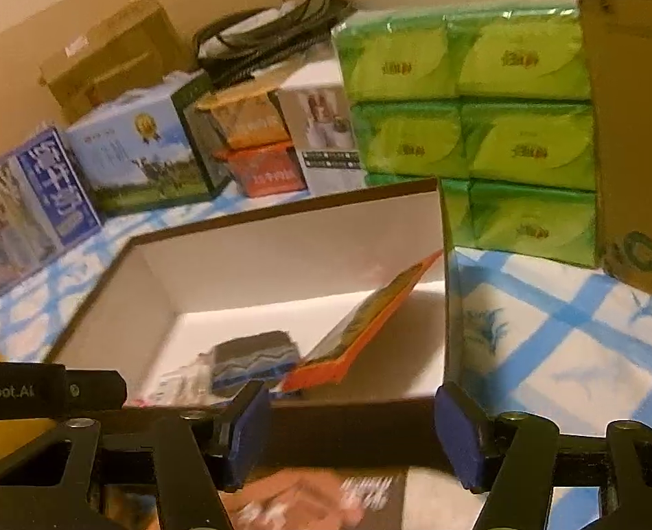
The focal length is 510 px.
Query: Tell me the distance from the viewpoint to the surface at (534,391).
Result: 36.9 cm.
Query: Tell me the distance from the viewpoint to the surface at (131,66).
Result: 123.0 cm.
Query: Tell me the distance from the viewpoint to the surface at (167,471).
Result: 7.6 cm.
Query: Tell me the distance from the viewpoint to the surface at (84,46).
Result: 132.5 cm.
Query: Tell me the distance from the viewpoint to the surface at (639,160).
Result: 34.7 cm.
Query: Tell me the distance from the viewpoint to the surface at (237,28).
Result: 139.2 cm.
